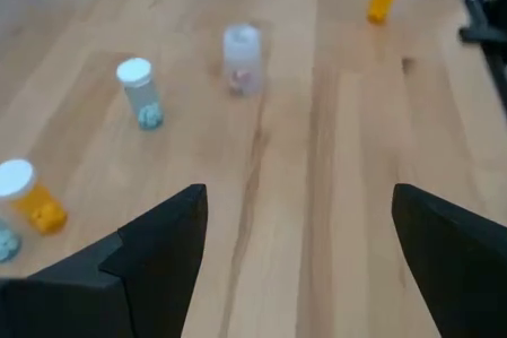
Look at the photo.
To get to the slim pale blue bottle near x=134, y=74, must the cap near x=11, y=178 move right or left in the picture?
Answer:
right
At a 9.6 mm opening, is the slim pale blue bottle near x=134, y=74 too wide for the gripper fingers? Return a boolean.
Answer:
true
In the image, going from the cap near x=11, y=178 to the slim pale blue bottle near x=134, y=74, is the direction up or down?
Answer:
up
